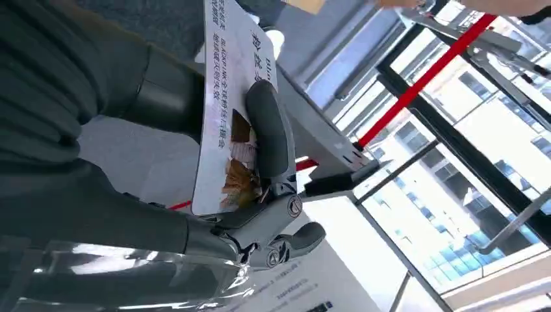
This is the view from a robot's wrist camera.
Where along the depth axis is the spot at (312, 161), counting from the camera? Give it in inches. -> I'd estimate 47.4in.
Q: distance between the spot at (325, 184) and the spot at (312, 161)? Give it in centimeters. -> Looks like 13.0cm.
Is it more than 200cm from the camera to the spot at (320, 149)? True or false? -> False
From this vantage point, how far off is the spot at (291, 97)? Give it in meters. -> The camera is 1.355m from the spot at (291, 97).
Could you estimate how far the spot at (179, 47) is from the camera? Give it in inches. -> Its depth is about 53.6in.
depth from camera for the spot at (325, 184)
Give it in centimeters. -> Roughly 112.2cm.
